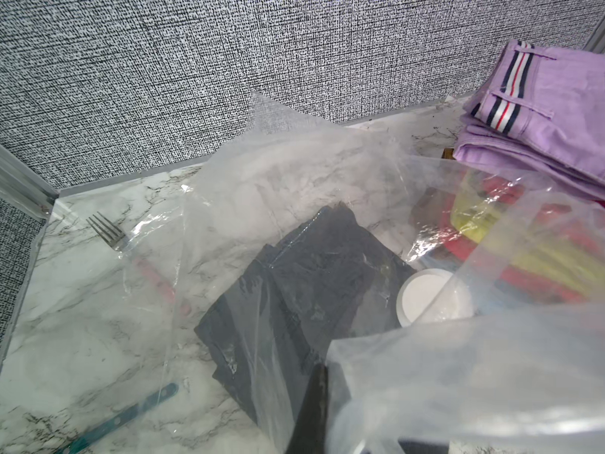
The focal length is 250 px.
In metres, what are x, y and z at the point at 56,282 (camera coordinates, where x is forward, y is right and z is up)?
(0.360, -0.325, -0.070)

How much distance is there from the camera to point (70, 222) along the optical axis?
414mm

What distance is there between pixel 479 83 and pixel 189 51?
59.7 centimetres

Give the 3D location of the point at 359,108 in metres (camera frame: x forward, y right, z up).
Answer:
(0.522, 0.122, 0.231)

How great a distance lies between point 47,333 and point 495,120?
56.4 centimetres

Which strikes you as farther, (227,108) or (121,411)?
(227,108)

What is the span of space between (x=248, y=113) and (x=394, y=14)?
0.298m

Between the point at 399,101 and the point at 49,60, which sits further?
the point at 399,101

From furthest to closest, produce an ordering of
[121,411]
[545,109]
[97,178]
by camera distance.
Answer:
[97,178] → [121,411] → [545,109]

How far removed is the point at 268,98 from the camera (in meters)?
0.467

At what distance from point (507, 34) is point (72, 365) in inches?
34.36

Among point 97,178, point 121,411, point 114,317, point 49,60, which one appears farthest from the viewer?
point 97,178

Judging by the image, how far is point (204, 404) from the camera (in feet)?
0.889

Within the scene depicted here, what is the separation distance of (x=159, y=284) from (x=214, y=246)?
81 mm

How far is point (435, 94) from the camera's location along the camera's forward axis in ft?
1.776

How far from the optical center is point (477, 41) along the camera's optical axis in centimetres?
48.6

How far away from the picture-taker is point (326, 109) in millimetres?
505

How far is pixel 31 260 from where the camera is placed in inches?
15.46

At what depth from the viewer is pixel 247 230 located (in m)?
0.379

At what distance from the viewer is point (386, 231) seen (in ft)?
1.144

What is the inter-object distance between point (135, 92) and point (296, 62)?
0.853 feet

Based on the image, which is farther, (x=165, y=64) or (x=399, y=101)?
(x=399, y=101)

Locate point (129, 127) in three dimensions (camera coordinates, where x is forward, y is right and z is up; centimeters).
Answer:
(44.6, -28.7, 15.5)
